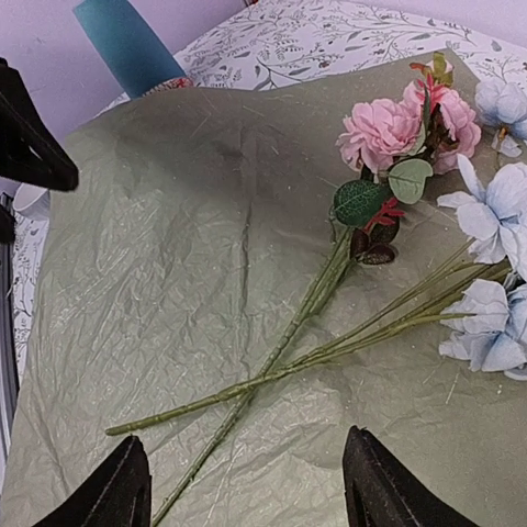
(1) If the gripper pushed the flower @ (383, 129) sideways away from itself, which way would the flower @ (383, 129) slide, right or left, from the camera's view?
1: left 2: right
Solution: 2
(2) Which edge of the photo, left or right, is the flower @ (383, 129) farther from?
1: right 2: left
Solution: 2
